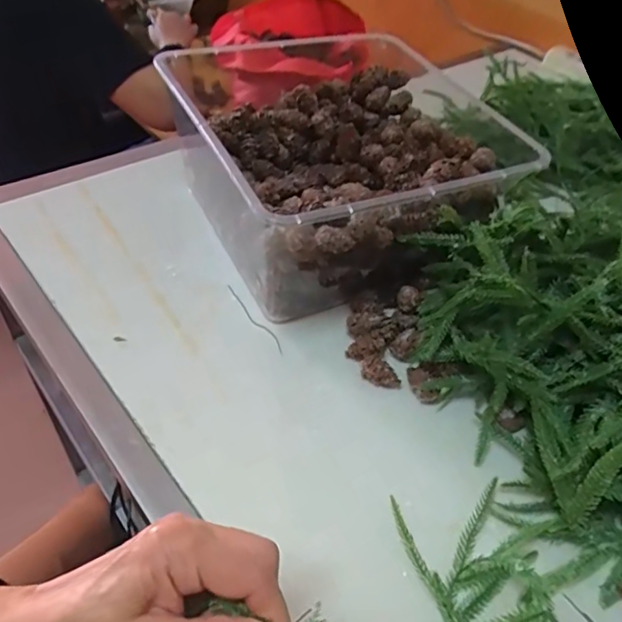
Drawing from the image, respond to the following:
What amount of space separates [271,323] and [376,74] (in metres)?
0.325

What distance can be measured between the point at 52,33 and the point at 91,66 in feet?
0.316

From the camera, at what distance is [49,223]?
56.6 cm

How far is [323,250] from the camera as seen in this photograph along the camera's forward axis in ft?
1.470

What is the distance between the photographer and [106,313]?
1.675ft

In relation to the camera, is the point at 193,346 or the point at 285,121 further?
the point at 285,121

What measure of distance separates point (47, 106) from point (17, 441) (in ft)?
2.821

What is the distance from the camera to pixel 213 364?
0.471 m

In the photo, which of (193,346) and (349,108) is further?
(349,108)

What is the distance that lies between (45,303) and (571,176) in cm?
64.3

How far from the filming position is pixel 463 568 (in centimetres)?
36.5

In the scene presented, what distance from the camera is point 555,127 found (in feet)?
2.409

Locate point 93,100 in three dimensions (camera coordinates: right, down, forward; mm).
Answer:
(-438, -423, 1070)

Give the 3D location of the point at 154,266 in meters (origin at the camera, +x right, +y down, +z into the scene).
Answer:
(-0.160, -0.045, 0.543)

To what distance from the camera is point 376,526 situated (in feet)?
1.250

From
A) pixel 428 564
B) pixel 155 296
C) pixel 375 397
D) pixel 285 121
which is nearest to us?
pixel 428 564

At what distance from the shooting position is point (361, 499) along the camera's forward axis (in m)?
0.394

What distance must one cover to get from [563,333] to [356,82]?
381mm

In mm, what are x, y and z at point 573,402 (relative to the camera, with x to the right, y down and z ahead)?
(205, 71, 415)

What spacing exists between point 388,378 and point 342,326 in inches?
3.09

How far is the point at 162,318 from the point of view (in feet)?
1.645

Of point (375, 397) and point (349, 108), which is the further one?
point (349, 108)

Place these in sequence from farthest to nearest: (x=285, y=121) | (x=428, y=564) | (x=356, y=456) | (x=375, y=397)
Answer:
(x=285, y=121), (x=375, y=397), (x=356, y=456), (x=428, y=564)
